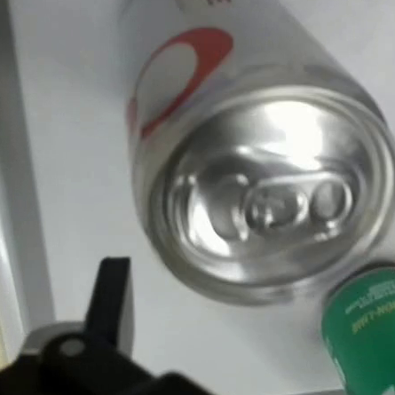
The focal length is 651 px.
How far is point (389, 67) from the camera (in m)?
0.237
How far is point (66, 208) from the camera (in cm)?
25.2
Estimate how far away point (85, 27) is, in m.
0.215
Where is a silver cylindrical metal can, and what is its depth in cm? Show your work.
Location: (264, 133)
Endpoints: (143, 229), (325, 52)
Span in pixels = √((325 - 143)² + (229 - 52)²) = 254 px
Real span ≈ 5.7 cm
Depth = focal length · real span / span in pixels = 651 · 5.7 / 254 = 14.6 cm
